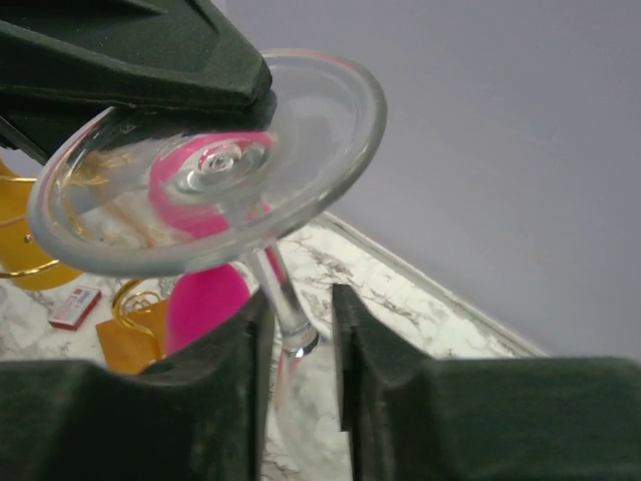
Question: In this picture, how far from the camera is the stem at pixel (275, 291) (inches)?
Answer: 5 inches

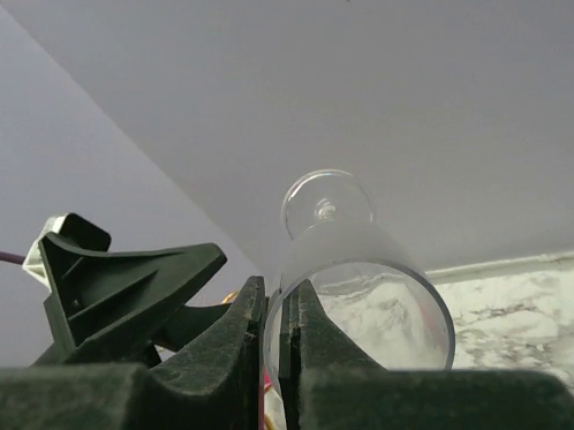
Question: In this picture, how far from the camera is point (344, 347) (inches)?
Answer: 3 inches

